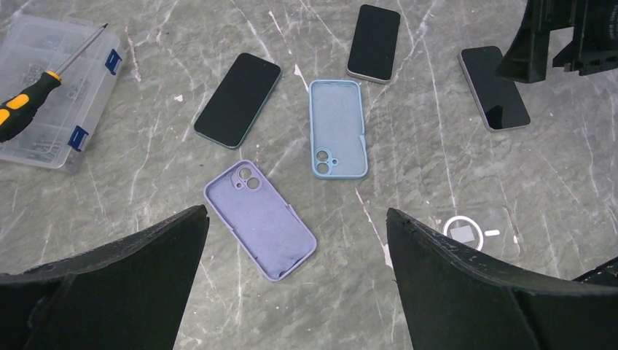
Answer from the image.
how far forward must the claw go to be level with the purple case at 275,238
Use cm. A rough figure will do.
11 centimeters.
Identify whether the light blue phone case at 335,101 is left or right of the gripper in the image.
Looks like right.
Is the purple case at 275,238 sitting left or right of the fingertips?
Left, judging by the image.
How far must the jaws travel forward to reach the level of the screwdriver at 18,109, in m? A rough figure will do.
0.20 meters in the pointing direction.
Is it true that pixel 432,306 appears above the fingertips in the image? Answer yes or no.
No.
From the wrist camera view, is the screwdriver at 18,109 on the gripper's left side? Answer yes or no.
Yes
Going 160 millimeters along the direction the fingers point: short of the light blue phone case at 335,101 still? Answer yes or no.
Yes
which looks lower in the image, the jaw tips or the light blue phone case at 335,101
In the image, the jaw tips appear lower than the light blue phone case at 335,101.
